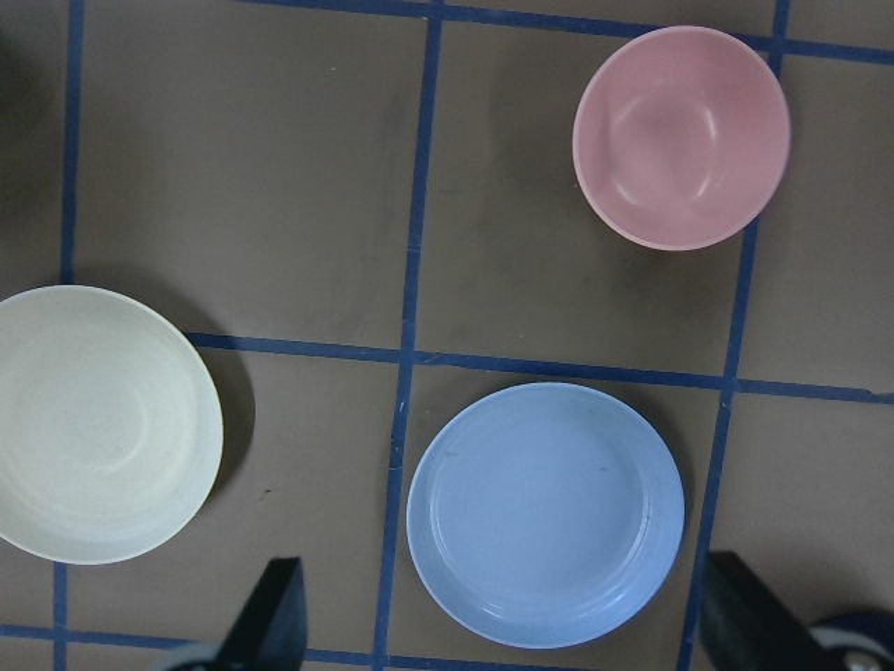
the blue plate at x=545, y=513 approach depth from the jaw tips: 32 cm
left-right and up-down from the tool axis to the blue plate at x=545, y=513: right by 6 cm; down by 11 cm
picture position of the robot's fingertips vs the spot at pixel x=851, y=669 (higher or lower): higher
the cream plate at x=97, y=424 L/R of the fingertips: left
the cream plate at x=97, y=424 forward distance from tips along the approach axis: 30 cm
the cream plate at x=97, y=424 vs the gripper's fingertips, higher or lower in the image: higher
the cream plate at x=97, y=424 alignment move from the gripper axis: left by 27 cm; down by 4 cm
